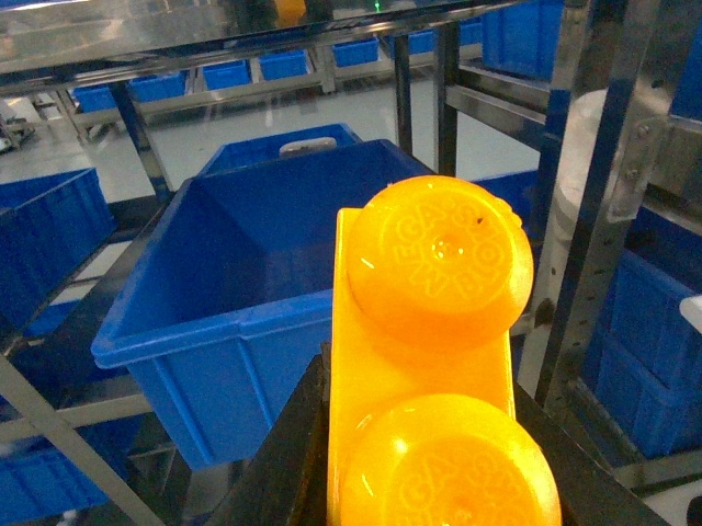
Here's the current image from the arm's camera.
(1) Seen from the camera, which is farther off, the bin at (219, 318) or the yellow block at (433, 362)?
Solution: the bin
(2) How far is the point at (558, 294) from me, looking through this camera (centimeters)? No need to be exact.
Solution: roughly 67 cm
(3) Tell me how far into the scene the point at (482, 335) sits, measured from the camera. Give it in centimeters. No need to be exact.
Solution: roughly 7 cm
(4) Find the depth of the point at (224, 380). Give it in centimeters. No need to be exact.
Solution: roughly 38 cm
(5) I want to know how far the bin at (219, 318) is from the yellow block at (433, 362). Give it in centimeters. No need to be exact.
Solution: roughly 31 cm
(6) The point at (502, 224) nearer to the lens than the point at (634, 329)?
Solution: yes
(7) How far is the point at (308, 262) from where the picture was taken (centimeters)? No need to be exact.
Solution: roughly 79 cm
